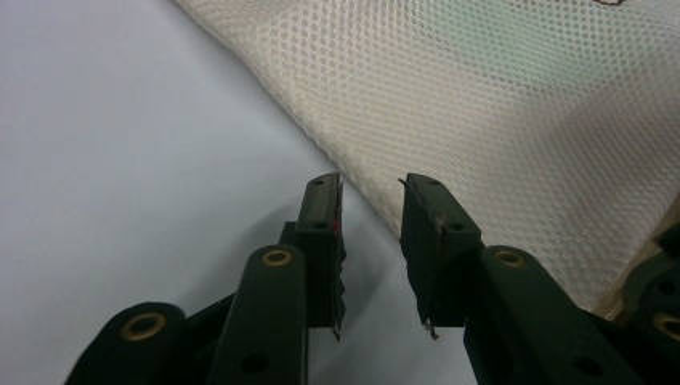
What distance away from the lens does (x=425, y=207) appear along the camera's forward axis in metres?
0.083

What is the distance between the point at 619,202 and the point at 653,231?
1.6 centimetres

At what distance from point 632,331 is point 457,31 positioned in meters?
0.157

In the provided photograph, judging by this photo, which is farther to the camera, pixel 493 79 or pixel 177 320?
pixel 493 79

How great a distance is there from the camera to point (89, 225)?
0.376 ft

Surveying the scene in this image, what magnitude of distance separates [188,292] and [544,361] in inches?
3.87

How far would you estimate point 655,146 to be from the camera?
0.163 m

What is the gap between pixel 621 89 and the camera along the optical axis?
0.175 meters

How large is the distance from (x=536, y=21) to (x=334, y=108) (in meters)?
0.120

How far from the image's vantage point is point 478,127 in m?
0.154

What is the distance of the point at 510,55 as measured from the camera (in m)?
0.173

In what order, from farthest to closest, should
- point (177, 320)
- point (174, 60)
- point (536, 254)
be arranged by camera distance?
point (174, 60) > point (536, 254) > point (177, 320)

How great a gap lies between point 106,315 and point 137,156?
5.6 centimetres

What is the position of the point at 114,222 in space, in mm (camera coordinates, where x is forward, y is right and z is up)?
(116, -76, -10)

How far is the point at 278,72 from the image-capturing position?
0.142 metres

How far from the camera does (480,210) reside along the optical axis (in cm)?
13.5

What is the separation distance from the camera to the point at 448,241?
0.240 ft

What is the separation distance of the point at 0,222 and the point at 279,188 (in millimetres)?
89

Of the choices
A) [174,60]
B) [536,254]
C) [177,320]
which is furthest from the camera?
[174,60]

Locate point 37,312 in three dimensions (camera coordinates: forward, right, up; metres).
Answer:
(0.101, -0.089, -0.035)

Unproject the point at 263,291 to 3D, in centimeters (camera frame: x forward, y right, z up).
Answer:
(6.2, -1.4, -1.7)

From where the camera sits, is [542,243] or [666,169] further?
[666,169]

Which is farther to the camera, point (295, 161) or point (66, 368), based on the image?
point (295, 161)
